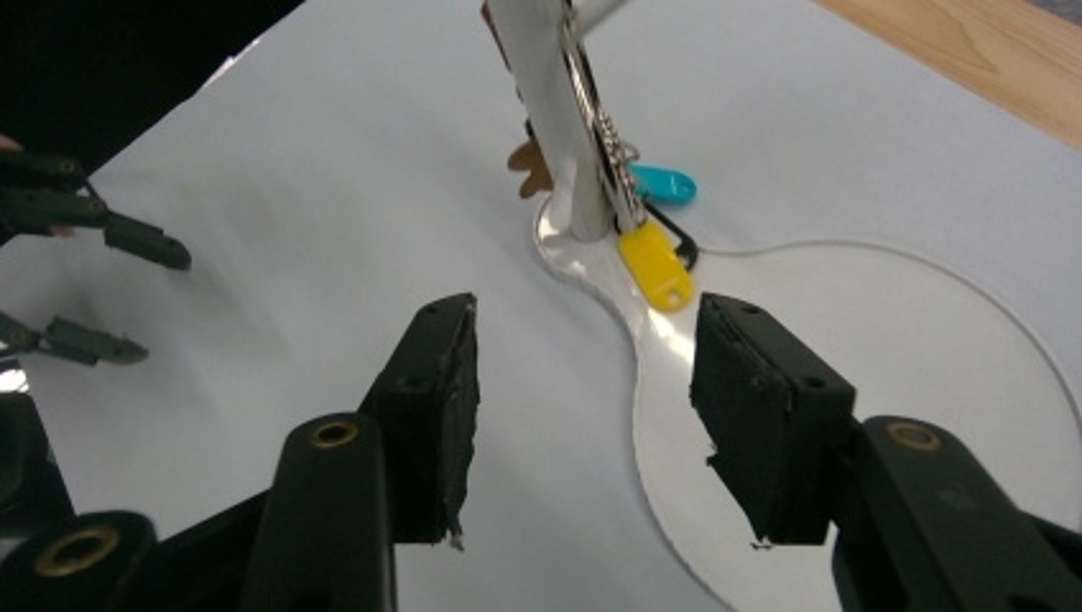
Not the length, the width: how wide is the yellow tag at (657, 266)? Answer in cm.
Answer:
2.3 centimetres.
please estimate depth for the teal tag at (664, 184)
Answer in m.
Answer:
0.283 metres.
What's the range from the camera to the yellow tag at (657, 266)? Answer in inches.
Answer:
10.4 inches.
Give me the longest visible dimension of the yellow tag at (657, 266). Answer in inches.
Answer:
1.7 inches.
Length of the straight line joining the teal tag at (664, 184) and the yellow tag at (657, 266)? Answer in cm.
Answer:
4.8 centimetres.
